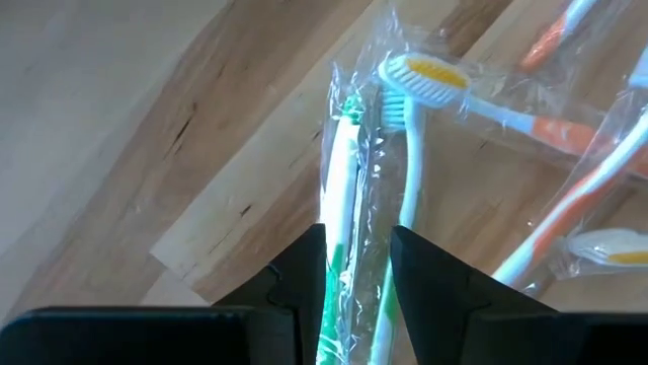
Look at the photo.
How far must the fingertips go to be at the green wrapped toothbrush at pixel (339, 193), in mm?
26
